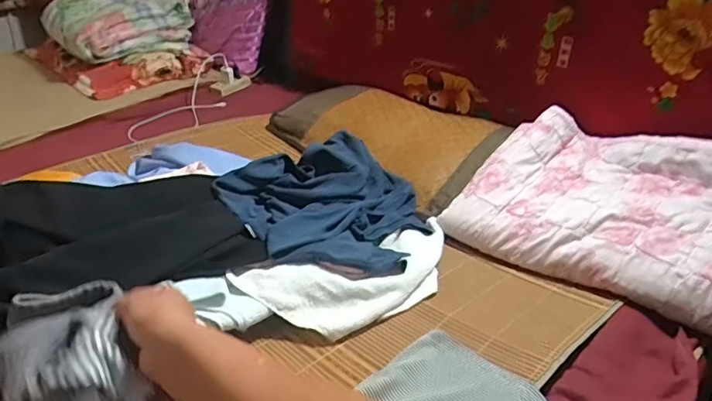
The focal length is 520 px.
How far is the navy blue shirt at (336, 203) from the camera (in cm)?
91.0
